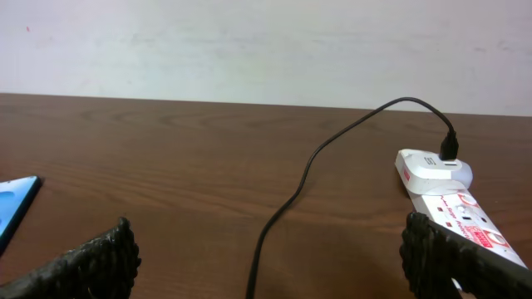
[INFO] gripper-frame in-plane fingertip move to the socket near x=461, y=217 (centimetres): right: 20.9, then down: 11.2
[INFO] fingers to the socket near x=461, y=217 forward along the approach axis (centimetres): 15.6
